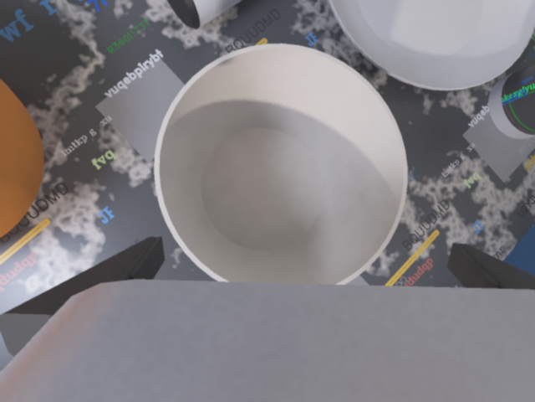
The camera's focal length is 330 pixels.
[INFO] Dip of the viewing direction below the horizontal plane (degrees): 80
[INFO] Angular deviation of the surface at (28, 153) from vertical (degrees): 7
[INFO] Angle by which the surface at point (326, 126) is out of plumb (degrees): 12
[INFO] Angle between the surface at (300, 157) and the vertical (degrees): 90
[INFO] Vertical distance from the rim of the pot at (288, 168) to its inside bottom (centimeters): 9.9
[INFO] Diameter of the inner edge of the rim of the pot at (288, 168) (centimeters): 13.9
